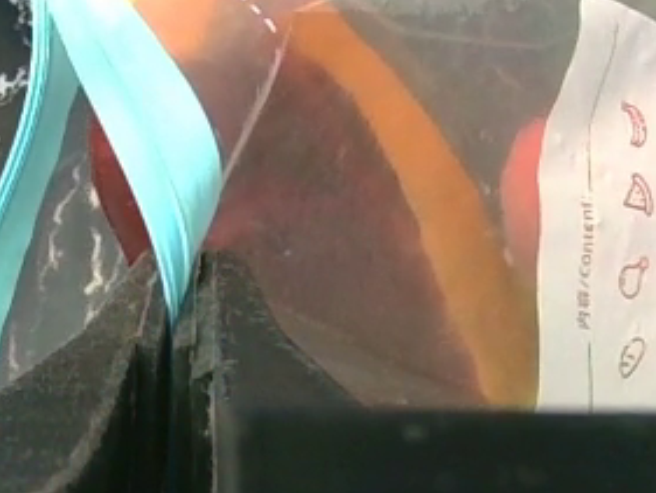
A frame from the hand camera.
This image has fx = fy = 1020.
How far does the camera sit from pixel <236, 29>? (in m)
0.156 m
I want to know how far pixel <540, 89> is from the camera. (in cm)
19.5 cm
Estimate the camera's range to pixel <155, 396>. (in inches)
4.6 in
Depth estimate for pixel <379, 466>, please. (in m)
0.035 m
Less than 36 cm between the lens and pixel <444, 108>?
yes
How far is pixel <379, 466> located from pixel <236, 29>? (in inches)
5.1 in
